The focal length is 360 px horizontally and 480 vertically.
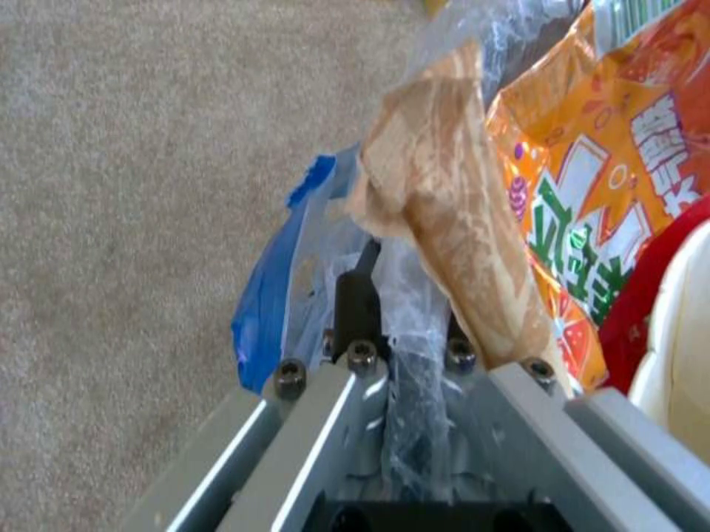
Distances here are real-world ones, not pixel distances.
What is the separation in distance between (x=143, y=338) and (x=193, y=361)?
50mm

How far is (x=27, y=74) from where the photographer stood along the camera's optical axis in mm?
368

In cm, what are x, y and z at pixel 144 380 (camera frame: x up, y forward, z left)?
(-8.1, 34.6, 20.2)

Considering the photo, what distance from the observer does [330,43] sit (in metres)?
0.56

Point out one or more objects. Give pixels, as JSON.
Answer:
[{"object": "translucent bag liner", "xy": [414, 326]}, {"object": "wooden stick", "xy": [444, 222]}]

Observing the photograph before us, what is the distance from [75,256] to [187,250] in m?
0.10

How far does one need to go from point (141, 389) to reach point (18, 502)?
10.2 cm

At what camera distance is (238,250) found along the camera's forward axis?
417mm

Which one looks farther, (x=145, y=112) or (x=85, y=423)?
(x=145, y=112)

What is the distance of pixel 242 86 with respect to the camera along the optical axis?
47.2cm

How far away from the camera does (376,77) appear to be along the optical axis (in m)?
0.58

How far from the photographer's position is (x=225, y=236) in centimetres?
41.3

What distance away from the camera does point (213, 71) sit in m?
0.46

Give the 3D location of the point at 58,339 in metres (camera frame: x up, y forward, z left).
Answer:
(-0.049, 0.325, 0.269)

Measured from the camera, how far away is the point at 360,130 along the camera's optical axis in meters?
0.54

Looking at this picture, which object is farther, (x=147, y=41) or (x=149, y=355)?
(x=147, y=41)

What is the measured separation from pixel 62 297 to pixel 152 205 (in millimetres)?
105
